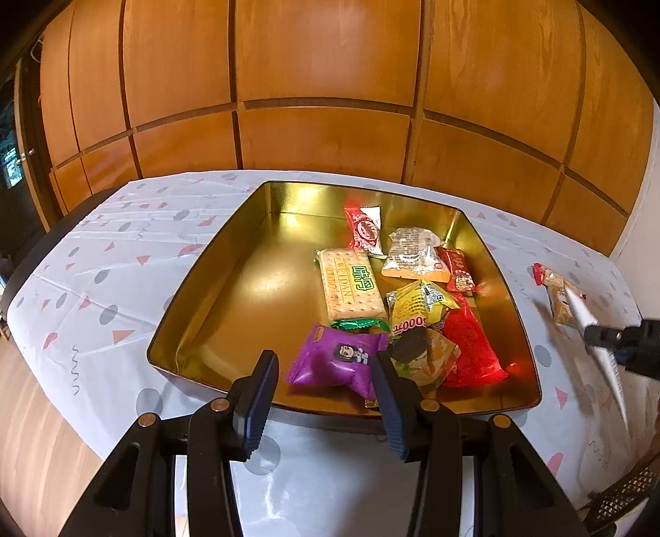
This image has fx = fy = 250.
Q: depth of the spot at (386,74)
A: 343 mm
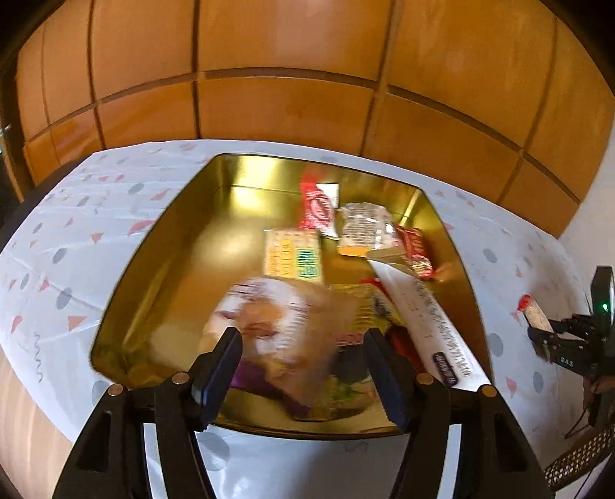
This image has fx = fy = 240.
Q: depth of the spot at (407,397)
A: 63 mm
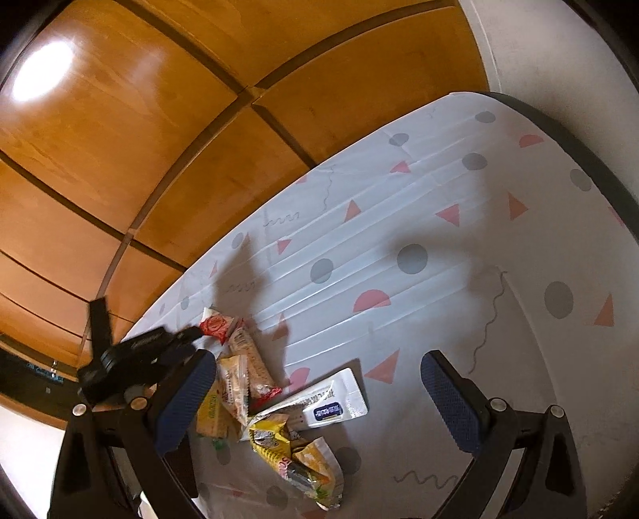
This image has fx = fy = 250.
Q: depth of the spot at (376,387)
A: 191 mm
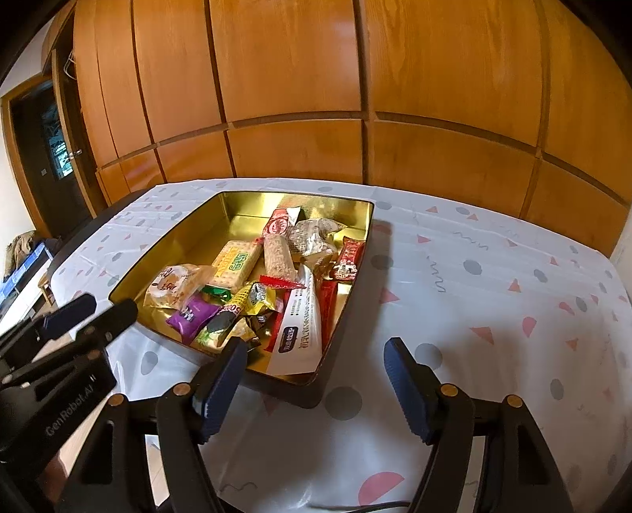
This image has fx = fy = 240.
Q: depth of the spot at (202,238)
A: 390 mm
